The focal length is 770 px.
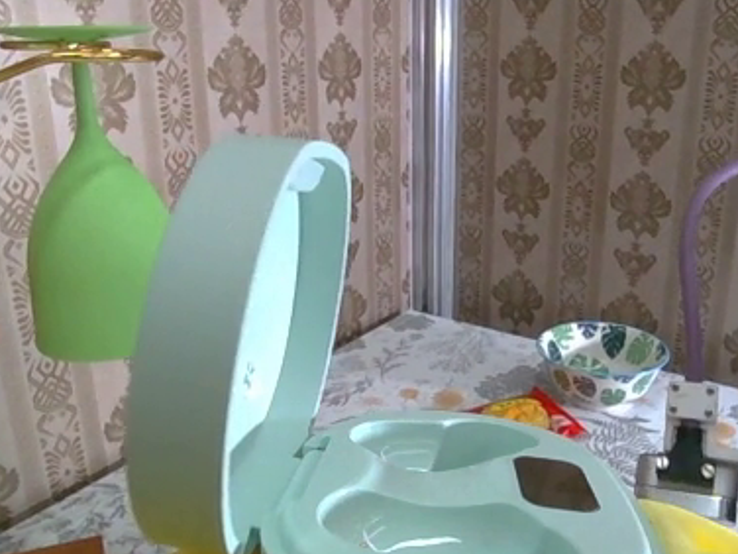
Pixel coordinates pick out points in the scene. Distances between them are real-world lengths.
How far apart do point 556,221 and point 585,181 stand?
0.196ft

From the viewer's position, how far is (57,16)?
0.554 m

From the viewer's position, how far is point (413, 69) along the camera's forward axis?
2.939 feet

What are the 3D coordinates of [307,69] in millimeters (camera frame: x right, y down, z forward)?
(-58, -202, 758)

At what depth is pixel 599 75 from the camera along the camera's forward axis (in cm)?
79.1

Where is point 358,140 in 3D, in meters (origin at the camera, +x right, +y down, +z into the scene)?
(-0.010, -0.148, 0.839)

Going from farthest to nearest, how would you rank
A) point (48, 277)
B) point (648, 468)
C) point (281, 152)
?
point (48, 277) → point (648, 468) → point (281, 152)

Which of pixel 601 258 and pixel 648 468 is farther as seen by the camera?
pixel 601 258

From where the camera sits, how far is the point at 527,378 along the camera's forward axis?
0.767 meters

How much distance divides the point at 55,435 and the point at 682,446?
482 mm

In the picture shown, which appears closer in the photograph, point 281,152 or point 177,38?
point 281,152

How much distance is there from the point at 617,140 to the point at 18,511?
0.647 metres

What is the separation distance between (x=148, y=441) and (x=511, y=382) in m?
0.720

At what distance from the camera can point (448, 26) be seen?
87.2 centimetres

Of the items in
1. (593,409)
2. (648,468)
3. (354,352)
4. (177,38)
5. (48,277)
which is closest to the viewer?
(648,468)

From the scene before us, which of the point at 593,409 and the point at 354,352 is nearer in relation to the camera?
the point at 593,409

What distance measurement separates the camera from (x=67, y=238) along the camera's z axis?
1.327 ft

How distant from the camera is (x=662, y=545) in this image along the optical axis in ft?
0.235

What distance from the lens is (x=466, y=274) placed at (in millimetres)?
964

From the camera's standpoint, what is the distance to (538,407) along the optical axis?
672mm

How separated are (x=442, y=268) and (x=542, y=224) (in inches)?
5.77

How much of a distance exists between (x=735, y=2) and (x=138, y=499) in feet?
2.554

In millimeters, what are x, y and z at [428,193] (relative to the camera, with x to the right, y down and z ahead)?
(75, -102, 932)
